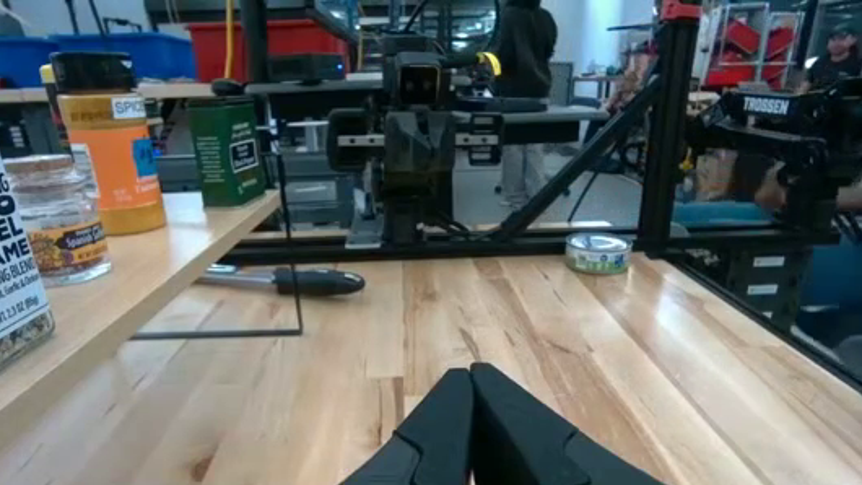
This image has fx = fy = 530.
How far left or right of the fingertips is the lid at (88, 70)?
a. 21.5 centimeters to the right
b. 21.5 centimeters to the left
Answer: b. 21.5 centimeters to the left
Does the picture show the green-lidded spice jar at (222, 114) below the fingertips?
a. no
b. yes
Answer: a. no
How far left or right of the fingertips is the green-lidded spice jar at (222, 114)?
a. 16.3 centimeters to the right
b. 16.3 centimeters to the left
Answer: b. 16.3 centimeters to the left
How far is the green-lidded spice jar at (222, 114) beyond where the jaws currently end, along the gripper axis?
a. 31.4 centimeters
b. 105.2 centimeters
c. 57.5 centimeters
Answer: a. 31.4 centimeters
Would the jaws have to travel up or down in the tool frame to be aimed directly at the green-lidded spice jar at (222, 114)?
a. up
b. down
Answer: a. up
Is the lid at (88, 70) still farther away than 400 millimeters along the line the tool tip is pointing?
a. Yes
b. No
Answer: b. No
